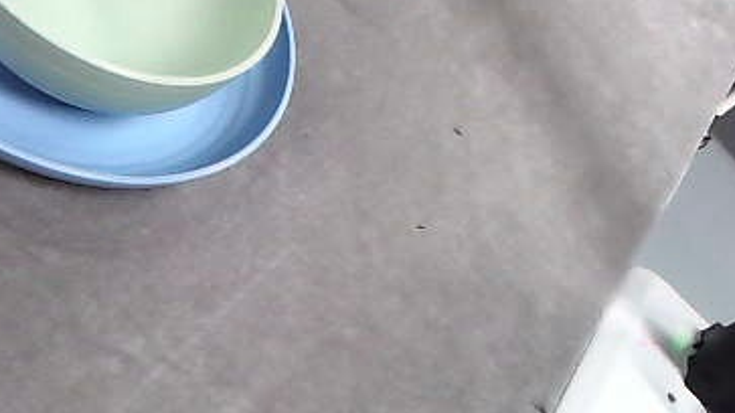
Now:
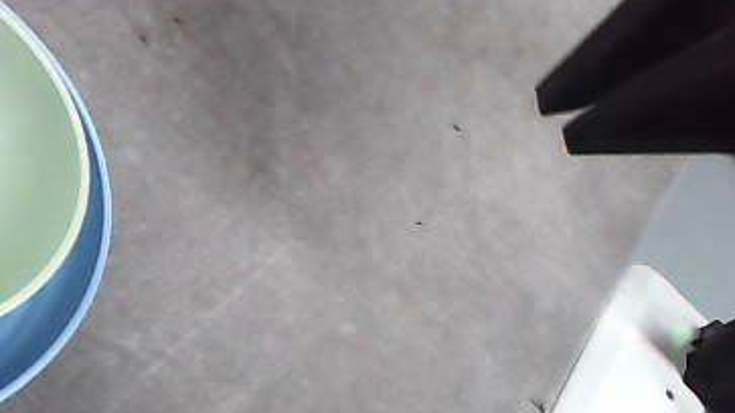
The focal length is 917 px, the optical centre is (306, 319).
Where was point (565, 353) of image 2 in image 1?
[567, 356]
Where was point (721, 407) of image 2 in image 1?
[722, 409]
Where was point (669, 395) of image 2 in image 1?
[670, 398]
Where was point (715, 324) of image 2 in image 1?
[716, 327]
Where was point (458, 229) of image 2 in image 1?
[459, 233]
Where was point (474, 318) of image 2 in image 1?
[475, 322]
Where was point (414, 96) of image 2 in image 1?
[414, 99]
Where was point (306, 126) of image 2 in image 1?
[307, 130]
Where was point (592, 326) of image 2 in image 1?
[593, 329]
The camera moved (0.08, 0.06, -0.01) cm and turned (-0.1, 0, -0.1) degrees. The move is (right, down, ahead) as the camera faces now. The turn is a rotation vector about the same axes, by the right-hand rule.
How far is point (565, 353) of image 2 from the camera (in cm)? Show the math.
In image 1: (567, 356)
Lens distortion: small
Corrected for the turn = (567, 356) rotated by (0.1, 0, 0.1) degrees = (567, 355)
Disparity in x = 567 - 565 = 2 px, too small to triangulate
Estimated depth: about 47.2 cm
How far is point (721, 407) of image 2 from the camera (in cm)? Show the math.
In image 1: (722, 409)
Lens distortion: small
Corrected for the turn = (722, 409) rotated by (0.1, 0, 0.1) degrees = (722, 408)
Disparity in x = 722 - 721 = 1 px, too small to triangulate
Estimated depth: about 49.2 cm
